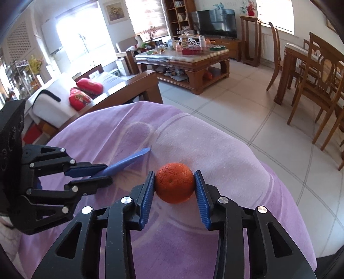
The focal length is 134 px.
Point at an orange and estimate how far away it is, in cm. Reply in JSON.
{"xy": [174, 182], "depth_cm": 10.6}
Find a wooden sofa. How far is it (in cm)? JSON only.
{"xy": [120, 89], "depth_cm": 73.1}
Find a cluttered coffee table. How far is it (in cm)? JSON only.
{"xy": [189, 57], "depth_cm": 123.6}
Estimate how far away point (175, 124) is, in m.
0.179
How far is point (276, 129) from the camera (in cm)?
98.6
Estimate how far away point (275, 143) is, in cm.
90.7
